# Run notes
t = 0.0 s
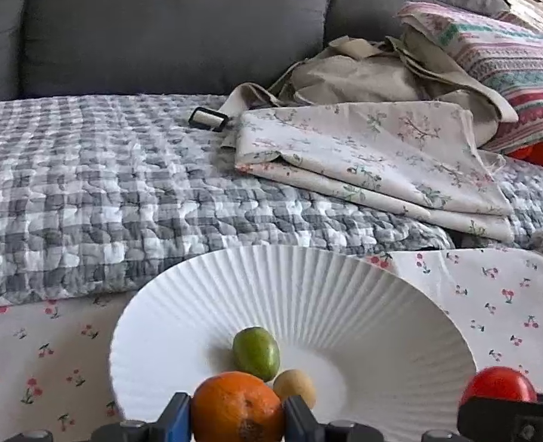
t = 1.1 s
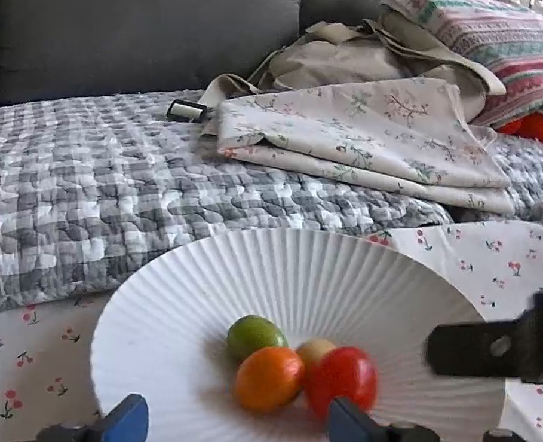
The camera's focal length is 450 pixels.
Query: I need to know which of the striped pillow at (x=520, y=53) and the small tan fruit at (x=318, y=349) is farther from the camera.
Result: the striped pillow
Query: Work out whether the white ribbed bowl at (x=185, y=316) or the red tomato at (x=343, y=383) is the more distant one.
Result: the white ribbed bowl
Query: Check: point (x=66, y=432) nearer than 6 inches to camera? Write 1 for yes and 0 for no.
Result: 1
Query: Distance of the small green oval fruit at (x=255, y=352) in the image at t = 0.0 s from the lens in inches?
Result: about 10.1 inches
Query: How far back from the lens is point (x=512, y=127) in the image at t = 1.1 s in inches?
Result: about 25.5 inches
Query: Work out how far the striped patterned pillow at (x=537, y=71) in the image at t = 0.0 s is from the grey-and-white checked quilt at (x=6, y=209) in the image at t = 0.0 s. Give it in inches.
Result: about 28.8 inches
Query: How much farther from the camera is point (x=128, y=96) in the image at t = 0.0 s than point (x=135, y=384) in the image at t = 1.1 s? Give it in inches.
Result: 20.8 inches
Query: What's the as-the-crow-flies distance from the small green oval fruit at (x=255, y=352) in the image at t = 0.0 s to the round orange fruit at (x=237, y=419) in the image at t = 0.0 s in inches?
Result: about 5.2 inches
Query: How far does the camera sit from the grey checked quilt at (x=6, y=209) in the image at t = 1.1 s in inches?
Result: about 11.6 inches
